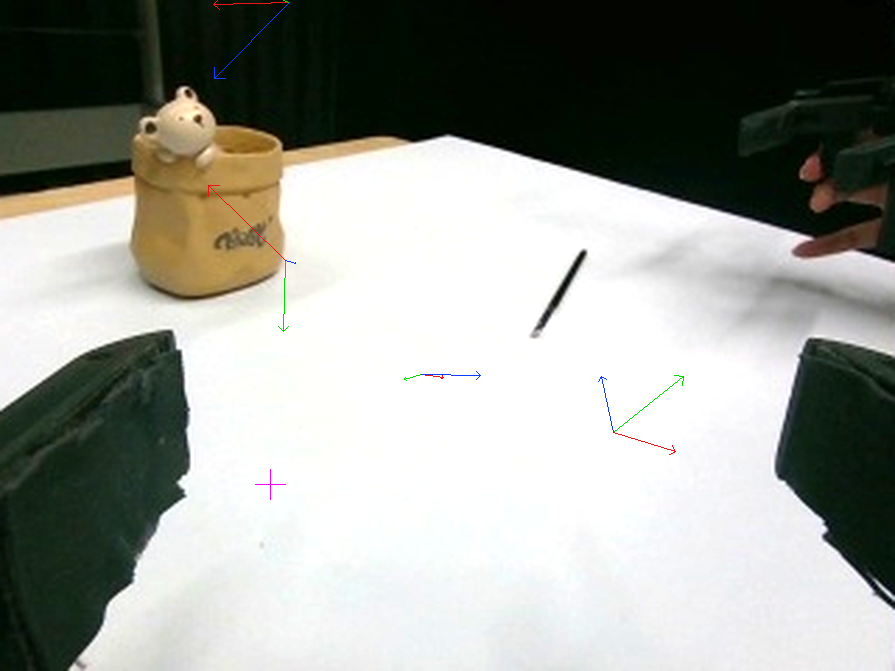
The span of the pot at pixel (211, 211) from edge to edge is seven centimetres.
